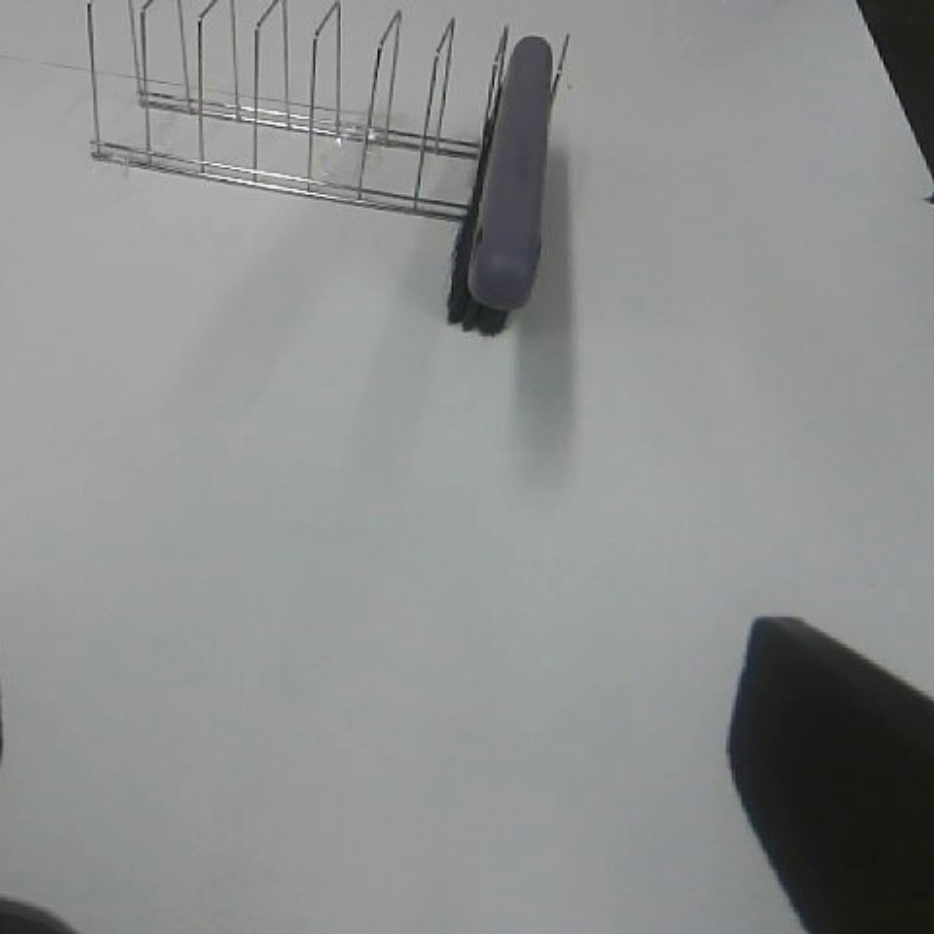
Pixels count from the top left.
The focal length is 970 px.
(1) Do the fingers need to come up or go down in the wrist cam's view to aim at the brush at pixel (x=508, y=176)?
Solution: up
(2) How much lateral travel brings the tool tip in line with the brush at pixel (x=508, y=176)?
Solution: right 7.1 centimeters
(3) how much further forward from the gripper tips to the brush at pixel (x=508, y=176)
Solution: 35.0 centimeters
